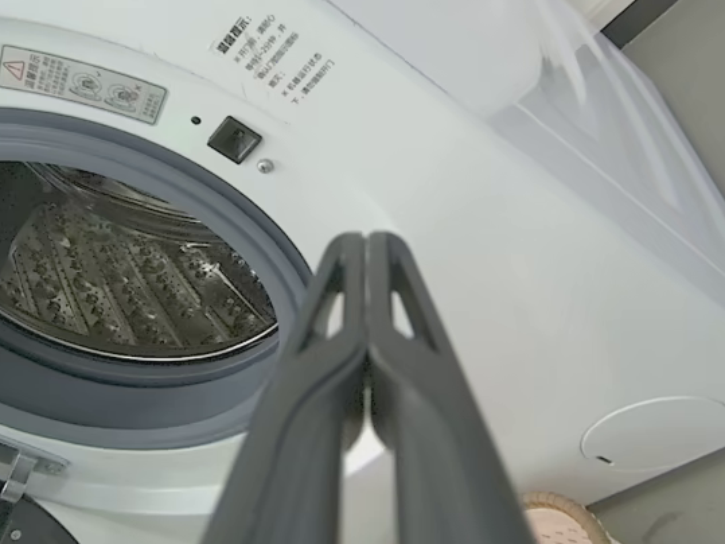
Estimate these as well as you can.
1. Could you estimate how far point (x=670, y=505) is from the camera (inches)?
22.8 in
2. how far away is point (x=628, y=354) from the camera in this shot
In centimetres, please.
44.5 cm
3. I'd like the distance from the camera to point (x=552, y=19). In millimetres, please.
632 mm
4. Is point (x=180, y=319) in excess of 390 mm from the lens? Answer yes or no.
yes
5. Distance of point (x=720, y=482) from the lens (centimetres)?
55.4 cm
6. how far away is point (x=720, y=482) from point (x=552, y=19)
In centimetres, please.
43.9 cm
